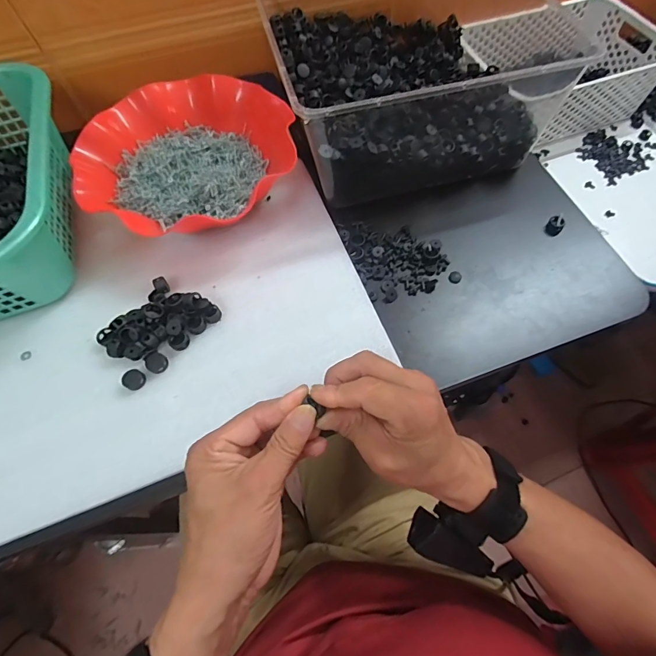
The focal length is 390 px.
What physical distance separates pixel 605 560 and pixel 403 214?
0.372 meters

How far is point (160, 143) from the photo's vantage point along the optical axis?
0.471 meters

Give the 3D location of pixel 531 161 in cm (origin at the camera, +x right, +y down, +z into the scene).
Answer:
(28.8, -23.5, 51.5)

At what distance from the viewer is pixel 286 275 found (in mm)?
412

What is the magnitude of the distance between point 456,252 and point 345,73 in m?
0.273

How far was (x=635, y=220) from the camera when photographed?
54.9 centimetres

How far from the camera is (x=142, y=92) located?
46.9cm

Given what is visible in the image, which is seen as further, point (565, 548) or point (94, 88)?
point (94, 88)

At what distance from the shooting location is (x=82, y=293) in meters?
0.427

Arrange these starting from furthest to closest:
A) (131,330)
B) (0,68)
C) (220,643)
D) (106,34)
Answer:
(106,34) → (0,68) → (131,330) → (220,643)

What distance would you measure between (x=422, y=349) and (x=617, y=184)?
1.603ft

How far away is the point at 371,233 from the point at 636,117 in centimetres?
61.3

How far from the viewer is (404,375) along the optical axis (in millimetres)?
284

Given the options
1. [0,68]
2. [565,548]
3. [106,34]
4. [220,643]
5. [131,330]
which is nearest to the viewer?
[220,643]

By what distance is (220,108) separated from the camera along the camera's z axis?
484mm

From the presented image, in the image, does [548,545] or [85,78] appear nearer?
[548,545]

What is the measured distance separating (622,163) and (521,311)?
1.486ft

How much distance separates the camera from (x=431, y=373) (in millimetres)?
373

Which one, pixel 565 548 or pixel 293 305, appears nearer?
pixel 565 548

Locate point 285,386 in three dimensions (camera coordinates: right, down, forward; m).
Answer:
(-0.035, 0.050, 0.359)

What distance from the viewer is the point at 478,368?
1.207ft

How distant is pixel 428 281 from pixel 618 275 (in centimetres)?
20.3

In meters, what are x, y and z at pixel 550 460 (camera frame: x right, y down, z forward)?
(0.619, 0.363, 1.060)
